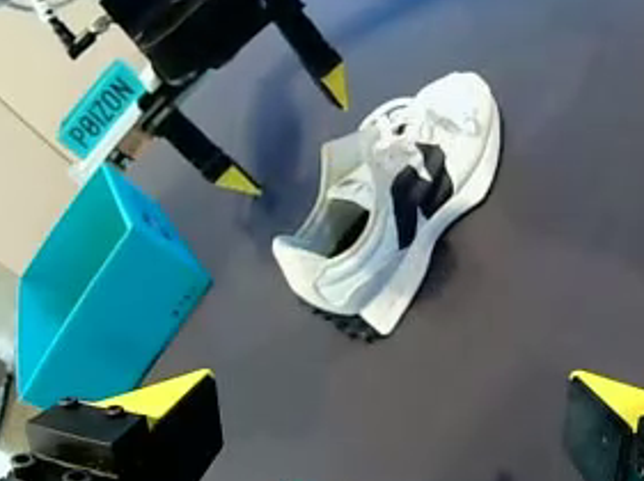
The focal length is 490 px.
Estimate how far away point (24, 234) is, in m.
2.172
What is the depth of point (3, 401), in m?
2.608
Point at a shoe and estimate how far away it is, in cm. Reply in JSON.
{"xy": [422, 161], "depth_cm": 42.1}
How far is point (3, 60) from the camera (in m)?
1.772
